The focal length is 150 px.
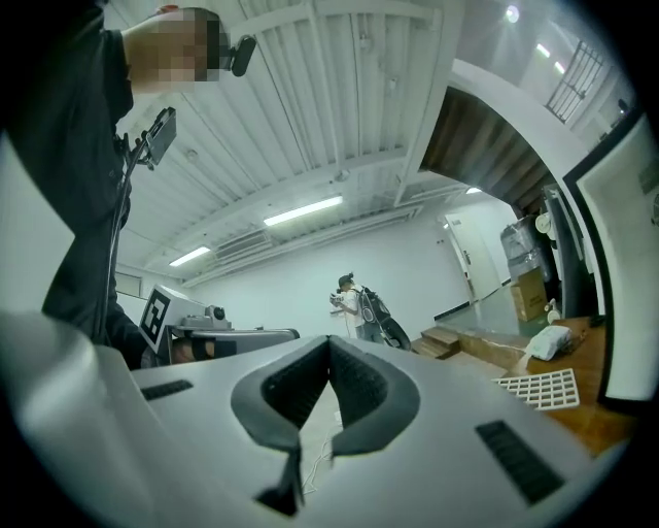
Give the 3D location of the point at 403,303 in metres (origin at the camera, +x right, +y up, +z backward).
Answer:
(1.490, -0.816, -2.845)

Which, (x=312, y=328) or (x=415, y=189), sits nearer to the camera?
(x=415, y=189)

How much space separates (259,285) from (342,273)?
1923 mm

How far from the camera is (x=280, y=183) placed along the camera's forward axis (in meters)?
2.01

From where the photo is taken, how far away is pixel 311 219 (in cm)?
303.0

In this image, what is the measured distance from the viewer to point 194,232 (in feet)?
6.99

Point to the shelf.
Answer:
(536, 388)

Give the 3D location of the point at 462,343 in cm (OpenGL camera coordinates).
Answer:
(182.8, -110.2, -157.2)

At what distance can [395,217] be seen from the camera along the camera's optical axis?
3126 mm

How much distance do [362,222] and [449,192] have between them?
6.524ft

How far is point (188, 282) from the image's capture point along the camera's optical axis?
10.714 ft

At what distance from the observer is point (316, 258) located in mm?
3409

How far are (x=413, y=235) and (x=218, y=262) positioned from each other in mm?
4504

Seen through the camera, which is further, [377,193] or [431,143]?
[377,193]

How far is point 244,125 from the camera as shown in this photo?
1176 mm

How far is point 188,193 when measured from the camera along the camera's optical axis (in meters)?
1.63

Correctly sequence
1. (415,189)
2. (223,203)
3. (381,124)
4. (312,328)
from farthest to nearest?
(312,328) → (415,189) → (223,203) → (381,124)

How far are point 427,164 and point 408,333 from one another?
2.99 m
